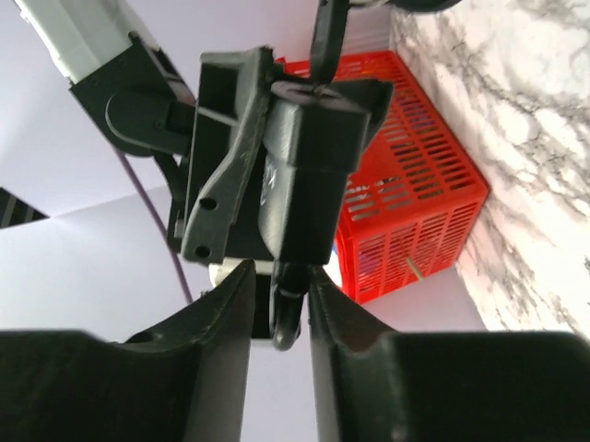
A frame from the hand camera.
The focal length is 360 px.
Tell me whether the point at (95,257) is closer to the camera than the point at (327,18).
No

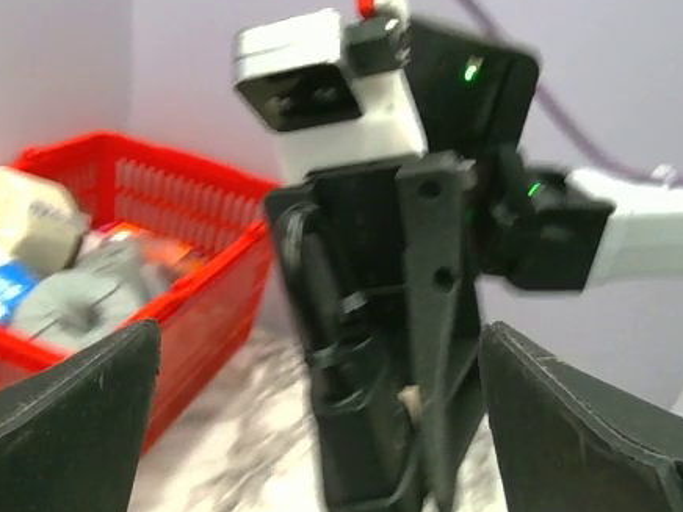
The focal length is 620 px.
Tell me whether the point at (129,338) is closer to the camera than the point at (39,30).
Yes

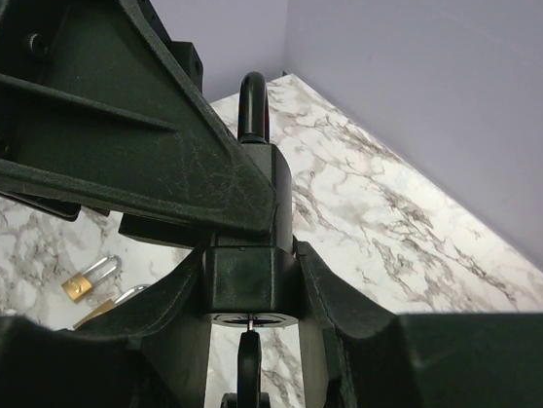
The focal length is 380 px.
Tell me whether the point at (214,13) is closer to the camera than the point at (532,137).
No

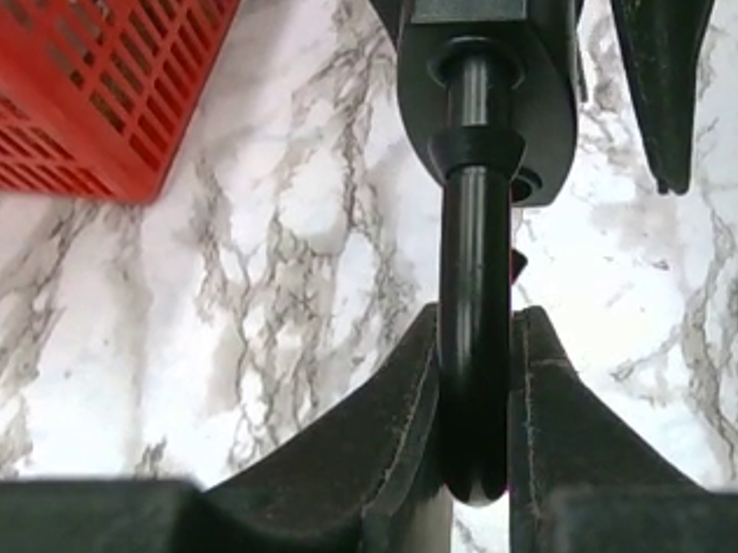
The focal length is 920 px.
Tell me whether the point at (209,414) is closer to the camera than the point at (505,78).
No

